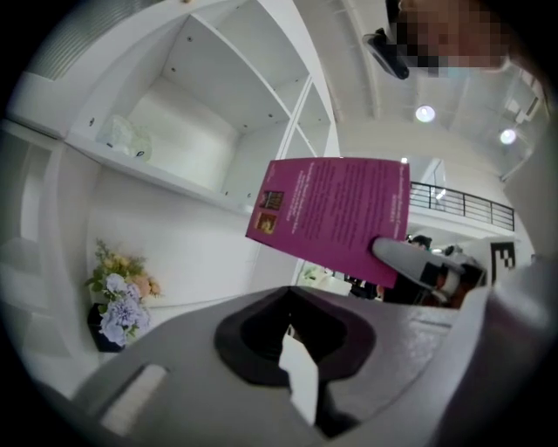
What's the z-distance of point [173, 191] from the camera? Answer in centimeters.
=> 34.3
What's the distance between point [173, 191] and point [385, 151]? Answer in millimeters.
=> 5187
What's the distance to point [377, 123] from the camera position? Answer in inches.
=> 124.9
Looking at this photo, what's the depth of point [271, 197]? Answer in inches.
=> 8.1
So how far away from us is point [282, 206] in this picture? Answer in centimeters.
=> 19.5
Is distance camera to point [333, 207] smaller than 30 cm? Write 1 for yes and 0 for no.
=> 1
